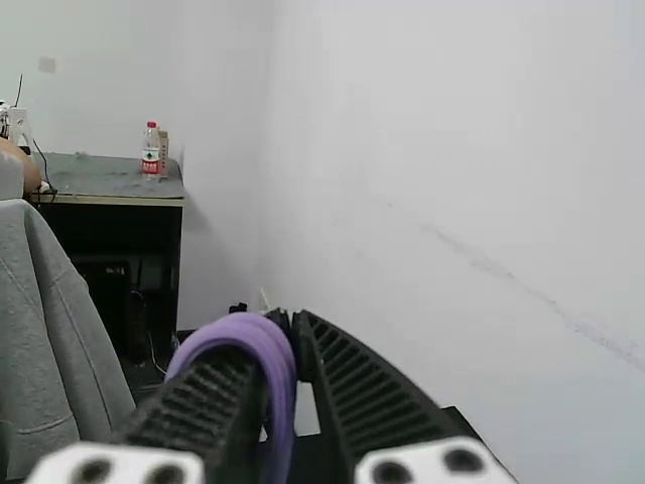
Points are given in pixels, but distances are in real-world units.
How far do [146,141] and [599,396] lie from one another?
1.729 meters

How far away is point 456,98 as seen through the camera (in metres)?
0.726

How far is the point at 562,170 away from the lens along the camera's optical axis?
0.546m

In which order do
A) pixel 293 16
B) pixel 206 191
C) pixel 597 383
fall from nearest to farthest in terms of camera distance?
pixel 597 383 < pixel 293 16 < pixel 206 191

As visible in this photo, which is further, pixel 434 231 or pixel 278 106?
pixel 278 106

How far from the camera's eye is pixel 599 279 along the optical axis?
50.2 cm

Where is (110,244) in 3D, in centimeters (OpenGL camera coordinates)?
(-81.5, -3.1, -179.9)

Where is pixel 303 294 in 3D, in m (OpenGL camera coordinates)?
(-0.037, -0.165, -1.283)

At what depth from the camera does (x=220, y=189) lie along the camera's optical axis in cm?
176.7

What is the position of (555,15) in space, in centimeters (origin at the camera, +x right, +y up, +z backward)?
(29.5, 27.3, -56.1)

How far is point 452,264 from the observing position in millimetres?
720

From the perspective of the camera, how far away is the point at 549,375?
0.553 meters

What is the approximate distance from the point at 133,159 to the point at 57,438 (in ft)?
5.049

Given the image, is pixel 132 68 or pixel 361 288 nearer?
pixel 361 288

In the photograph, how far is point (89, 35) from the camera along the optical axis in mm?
1796

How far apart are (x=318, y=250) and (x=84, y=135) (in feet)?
4.312

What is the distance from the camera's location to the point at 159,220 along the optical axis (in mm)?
1814

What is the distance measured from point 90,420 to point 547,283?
69.1cm

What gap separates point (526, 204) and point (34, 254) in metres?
0.677

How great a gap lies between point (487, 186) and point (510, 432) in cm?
33.6

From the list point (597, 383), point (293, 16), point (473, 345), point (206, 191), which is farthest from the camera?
point (206, 191)

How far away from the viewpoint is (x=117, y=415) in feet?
2.518

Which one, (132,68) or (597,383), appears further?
(132,68)
